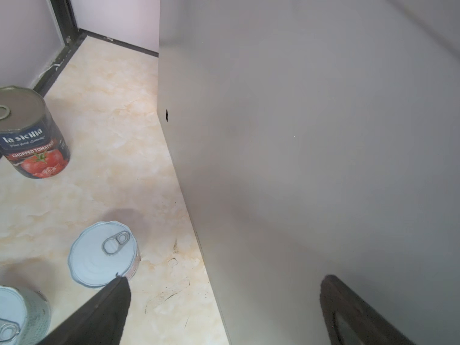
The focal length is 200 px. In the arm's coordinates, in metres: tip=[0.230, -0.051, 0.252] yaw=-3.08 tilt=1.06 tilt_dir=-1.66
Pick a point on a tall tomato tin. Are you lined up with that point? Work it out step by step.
Tall tomato tin: pixel (20, 132)
Spot straight below the gripper: (177, 306)
Error right in the image: about -0.217 m
Error up in the image: about 0.168 m
Image right, in the arm's axes = (cos(yaw), sin(yaw)) = (cos(-3.08), sin(-3.08)) = (-0.998, -0.062)
Image up, in the arm's axes = (-sin(yaw), cos(yaw)) = (0.062, -0.998)
Move = error right * image right + error up * image up = -0.217 * (-0.998, -0.062) + 0.168 * (0.062, -0.998) = (0.227, -0.154) m
New position = tip + move = (0.230, -0.051) + (0.227, -0.154) = (0.457, -0.205) m
Distance to move = sqrt(0.227^2 + (-0.154)^2) = 0.274 m
Lined up (within 0.02 m)? 0.274 >= 0.02, so no
